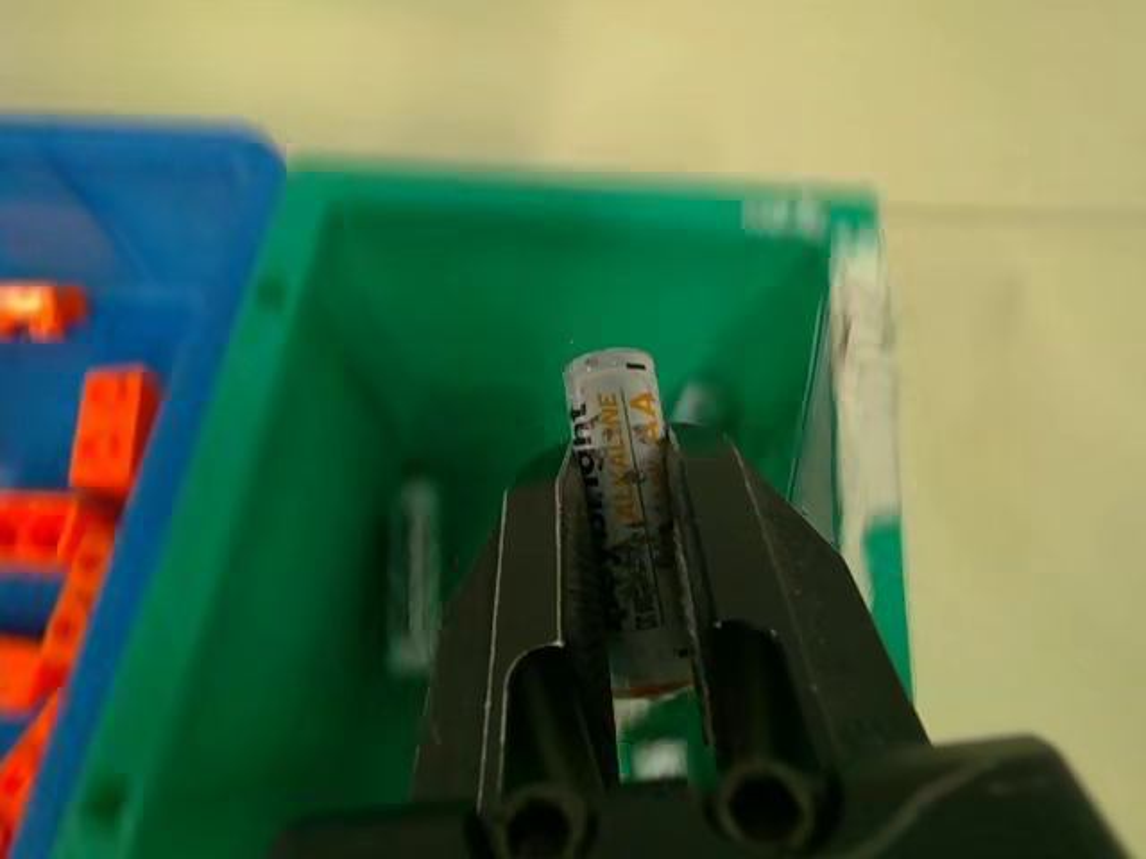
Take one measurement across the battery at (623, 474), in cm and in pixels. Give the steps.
True size ≈ 4.6 cm
Endpoints: (608, 349), (650, 696)
Size in pixels = √((650 − 608)² + (696 − 349)²) = 350 px
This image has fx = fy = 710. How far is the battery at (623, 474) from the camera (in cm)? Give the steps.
Depth = focal length × true size / size in pixels = 710 × 4.6 / 350 = 9.3 cm
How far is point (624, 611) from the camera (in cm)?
8.6
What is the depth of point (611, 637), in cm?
8.4
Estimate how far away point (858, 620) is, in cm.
6.1
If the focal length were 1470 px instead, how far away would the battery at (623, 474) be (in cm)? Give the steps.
Depth = focal length × true size / size in pixels = 1470 × 4.6 / 350 = 19.3 cm
